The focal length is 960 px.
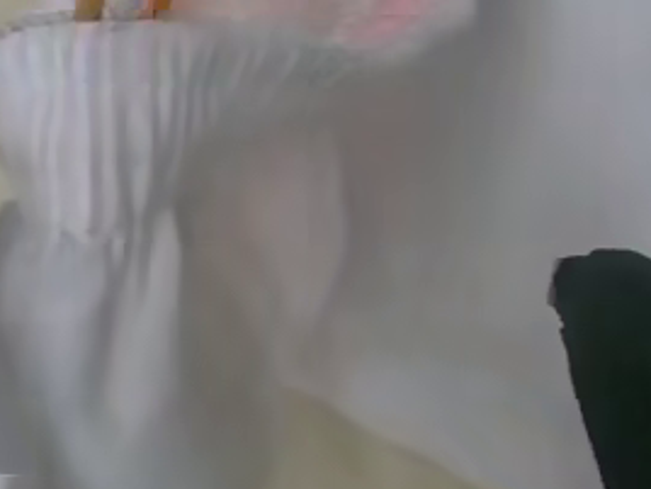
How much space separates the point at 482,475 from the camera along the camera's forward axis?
0.24 m

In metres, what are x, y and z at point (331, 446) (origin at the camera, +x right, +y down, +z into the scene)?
(0.001, 0.051, 0.250)

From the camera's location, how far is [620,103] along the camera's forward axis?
23.8 cm

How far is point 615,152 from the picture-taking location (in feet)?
0.78

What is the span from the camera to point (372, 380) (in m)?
0.25

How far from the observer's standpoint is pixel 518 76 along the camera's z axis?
0.795ft

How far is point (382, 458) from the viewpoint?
0.24 meters

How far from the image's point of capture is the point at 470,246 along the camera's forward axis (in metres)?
0.24

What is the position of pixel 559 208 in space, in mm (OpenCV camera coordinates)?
(54, -9, 239)

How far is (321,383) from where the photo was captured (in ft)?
0.83

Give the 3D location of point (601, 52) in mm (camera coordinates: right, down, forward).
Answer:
(64, -46, 240)

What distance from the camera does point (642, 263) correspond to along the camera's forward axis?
0.10m
